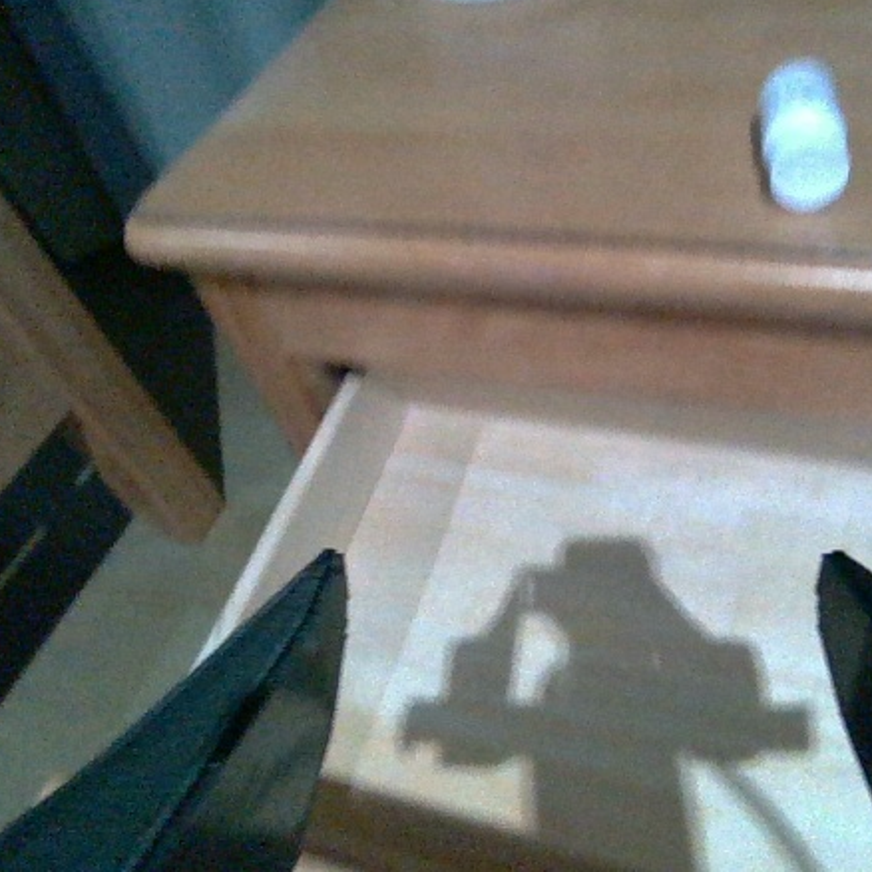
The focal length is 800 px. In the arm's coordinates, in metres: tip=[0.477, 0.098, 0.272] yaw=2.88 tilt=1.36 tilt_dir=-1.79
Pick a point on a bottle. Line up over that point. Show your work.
Bottle: at (805, 130)
Where the gripper would land: (625, 847)
Offset right in the image: about 0.087 m
Offset up in the image: about 0.216 m
Image right, in the arm's axes = (cos(yaw), sin(yaw)) = (cos(2.88), sin(2.88)) = (-0.966, 0.259)
Image up, in the arm's axes = (-sin(yaw), cos(yaw)) = (-0.259, -0.966)
Move = offset right * image right + offset up * image up = 0.087 * (-0.966, 0.259) + 0.216 * (-0.259, -0.966) = (-0.140, -0.186) m
Goal = tip + move = (0.477, 0.098) + (-0.140, -0.186) = (0.337, -0.088) m
Length of the move = sqrt((-0.140)^2 + (-0.186)^2) = 0.233 m
Already lined up (within 0.02 m)? 0.233 >= 0.02, so no
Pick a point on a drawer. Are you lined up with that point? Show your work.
Drawer: at (325, 472)
Where the gripper would land: (625, 847)
Offset right in the image: about -0.150 m
Offset up in the image: about 0.235 m
Image right, in the arm's axes = (cos(yaw), sin(yaw)) = (cos(2.88), sin(2.88)) = (-0.966, 0.259)
Image up, in the arm's axes = (-sin(yaw), cos(yaw)) = (-0.259, -0.966)
Move = offset right * image right + offset up * image up = -0.150 * (-0.966, 0.259) + 0.235 * (-0.259, -0.966) = (0.084, -0.266) m
Goal = tip + move = (0.477, 0.098) + (0.084, -0.266) = (0.561, -0.168) m
Length of the move = sqrt(0.084^2 + (-0.266)^2) = 0.279 m
Lined up (within 0.02 m)? 0.279 >= 0.02, so no
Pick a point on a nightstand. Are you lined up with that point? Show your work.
Nightstand: at (534, 136)
Where the gripper would land: (625, 847)
Offset right in the image: about -0.013 m
Offset up in the image: about 0.287 m
Image right, in the arm's axes = (cos(yaw), sin(yaw)) = (cos(2.88), sin(2.88)) = (-0.966, 0.259)
Image up, in the arm's axes = (-sin(yaw), cos(yaw)) = (-0.259, -0.966)
Move = offset right * image right + offset up * image up = -0.013 * (-0.966, 0.259) + 0.287 * (-0.259, -0.966) = (-0.062, -0.281) m
Goal = tip + move = (0.477, 0.098) + (-0.062, -0.281) = (0.415, -0.183) m
Length of the move = sqrt((-0.062)^2 + (-0.281)^2) = 0.288 m
Lined up (within 0.02 m)? 0.288 >= 0.02, so no
